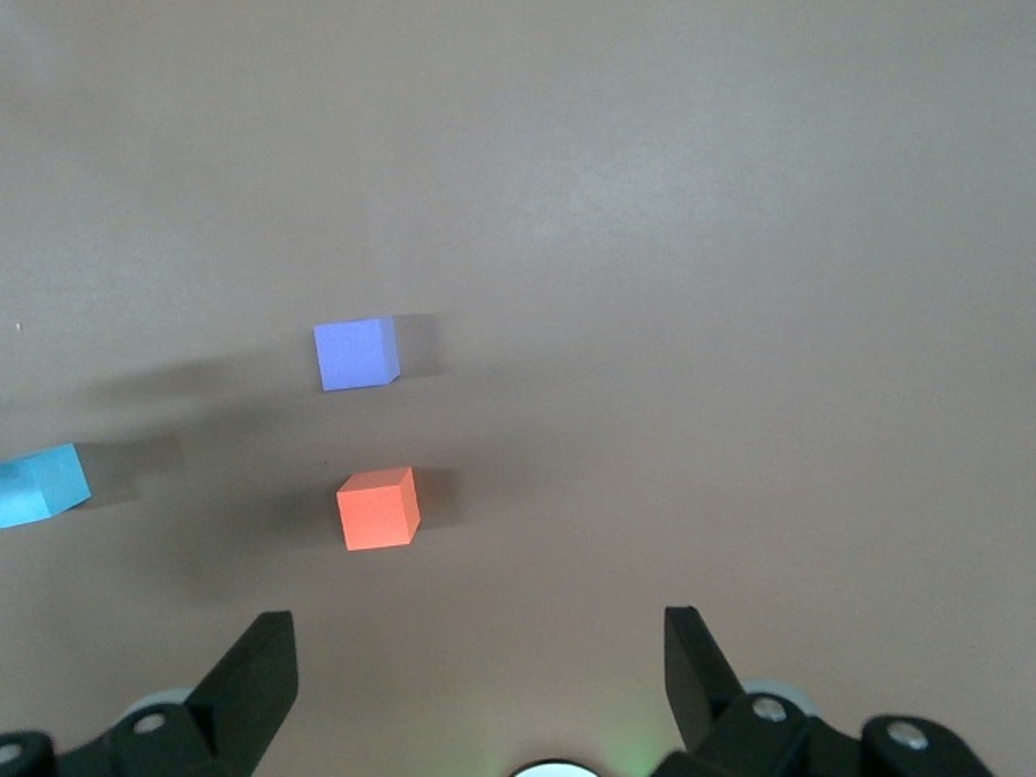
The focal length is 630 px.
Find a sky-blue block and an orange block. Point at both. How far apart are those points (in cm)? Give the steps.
Sky-blue block: at (41, 484), depth ≈ 59.8 cm
Orange block: at (379, 510), depth ≈ 59.6 cm
Gap in the image plane ≈ 32.9 cm
Depth gap = 59.8 - 59.6 = 0.2 cm
Total distance = √(gap in the image plane² + depth gap²) = √(32.9² + 0.2²) = 32.9 cm
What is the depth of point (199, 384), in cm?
63.8
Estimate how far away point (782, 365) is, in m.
0.62
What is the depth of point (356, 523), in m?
0.60
